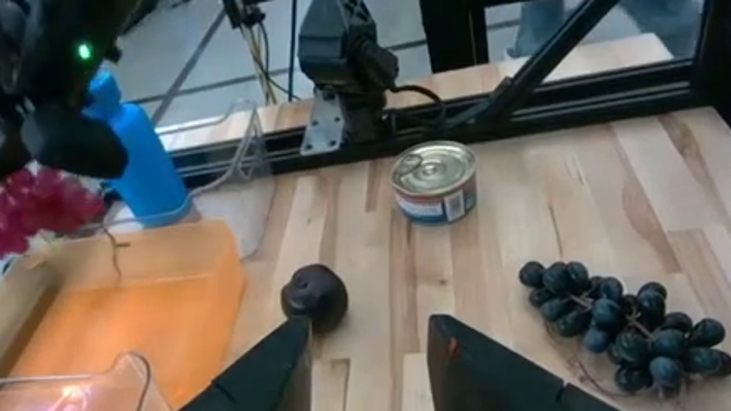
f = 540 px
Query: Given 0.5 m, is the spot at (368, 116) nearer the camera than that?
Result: no
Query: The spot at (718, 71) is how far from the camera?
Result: I'd say 0.569 m.
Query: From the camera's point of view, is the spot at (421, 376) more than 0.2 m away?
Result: yes
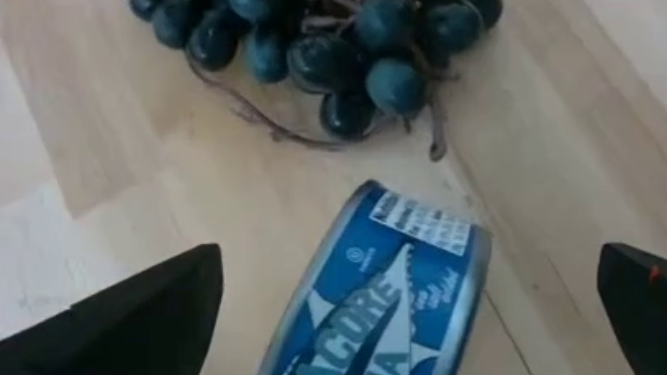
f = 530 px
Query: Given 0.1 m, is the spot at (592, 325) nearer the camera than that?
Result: no
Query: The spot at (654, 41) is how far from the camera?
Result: I'd say 0.174 m.
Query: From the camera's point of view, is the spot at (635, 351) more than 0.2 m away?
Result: no
